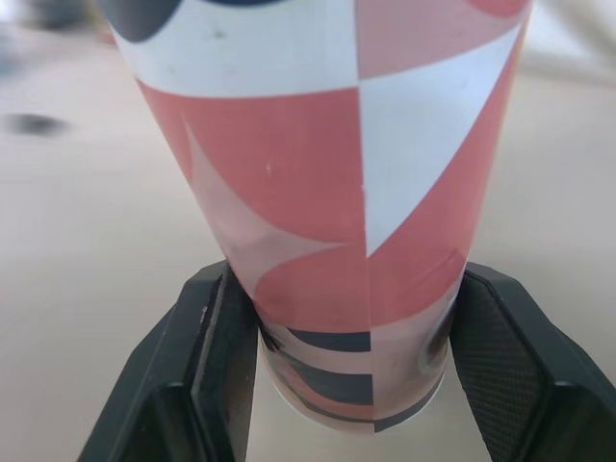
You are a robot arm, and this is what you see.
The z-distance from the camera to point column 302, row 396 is 0.085 metres.
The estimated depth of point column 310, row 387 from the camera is 0.080 metres.
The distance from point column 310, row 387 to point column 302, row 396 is 0.006 metres.
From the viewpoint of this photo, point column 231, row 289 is 0.073 metres away.
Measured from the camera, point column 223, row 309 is 0.067 metres away.
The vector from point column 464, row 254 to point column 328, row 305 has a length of 0.026 metres.
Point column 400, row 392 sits 0.080 metres from the camera.
